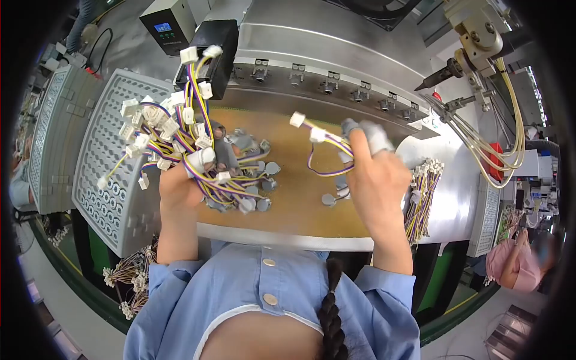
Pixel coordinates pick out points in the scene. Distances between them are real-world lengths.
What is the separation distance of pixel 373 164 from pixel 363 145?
0.023 meters

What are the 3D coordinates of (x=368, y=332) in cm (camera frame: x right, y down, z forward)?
(10.2, 19.3, 16.8)

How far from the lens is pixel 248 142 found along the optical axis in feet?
0.889

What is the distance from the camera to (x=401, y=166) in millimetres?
177

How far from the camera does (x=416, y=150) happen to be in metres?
0.484

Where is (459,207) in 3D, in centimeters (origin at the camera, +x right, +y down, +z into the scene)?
(203.1, 26.6, 151.6)

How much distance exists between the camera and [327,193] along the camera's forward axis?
0.361 metres

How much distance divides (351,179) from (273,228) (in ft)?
0.689

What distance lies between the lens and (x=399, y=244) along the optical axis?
0.228m

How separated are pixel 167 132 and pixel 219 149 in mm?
52

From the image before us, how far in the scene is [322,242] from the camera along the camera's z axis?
14.61 inches

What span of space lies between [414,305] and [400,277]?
872mm

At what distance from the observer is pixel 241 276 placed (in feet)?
0.678

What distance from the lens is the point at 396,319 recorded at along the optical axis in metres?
0.172

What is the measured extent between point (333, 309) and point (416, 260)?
2.993ft

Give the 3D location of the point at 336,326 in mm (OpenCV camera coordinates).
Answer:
(54, 170, 168)

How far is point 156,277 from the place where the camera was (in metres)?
0.203
